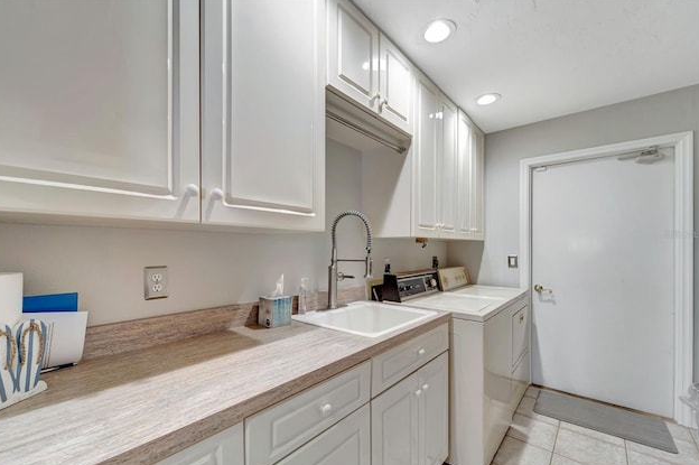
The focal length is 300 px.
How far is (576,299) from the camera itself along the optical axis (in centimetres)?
258

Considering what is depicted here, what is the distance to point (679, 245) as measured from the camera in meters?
2.16

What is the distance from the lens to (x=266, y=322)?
132 centimetres

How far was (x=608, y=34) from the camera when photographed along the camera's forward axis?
161 centimetres

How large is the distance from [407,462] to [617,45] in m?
2.40

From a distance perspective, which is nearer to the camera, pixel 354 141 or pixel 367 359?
pixel 367 359

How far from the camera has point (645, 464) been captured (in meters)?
1.76

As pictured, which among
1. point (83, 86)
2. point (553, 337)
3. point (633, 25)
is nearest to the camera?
point (83, 86)

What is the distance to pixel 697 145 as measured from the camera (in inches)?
83.4

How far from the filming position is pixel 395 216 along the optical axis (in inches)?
74.9

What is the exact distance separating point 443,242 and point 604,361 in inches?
61.8

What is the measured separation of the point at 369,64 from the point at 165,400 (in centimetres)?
153

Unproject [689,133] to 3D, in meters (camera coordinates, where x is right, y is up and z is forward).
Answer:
(2.35, 0.68, 2.13)

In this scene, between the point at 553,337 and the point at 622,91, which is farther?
the point at 553,337

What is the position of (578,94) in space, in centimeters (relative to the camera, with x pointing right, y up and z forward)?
(168, 101, 226)

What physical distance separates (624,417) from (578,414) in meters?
0.29

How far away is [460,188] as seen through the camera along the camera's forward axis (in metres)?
2.46

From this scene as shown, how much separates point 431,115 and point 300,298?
146 centimetres

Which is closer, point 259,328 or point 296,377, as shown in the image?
point 296,377

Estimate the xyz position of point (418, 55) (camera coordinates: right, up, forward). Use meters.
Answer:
(0.40, 1.04, 1.79)

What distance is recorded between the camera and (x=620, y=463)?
1781 millimetres

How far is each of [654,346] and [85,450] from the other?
326cm

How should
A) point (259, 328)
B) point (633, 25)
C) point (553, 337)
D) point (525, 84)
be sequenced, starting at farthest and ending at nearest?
1. point (553, 337)
2. point (525, 84)
3. point (633, 25)
4. point (259, 328)
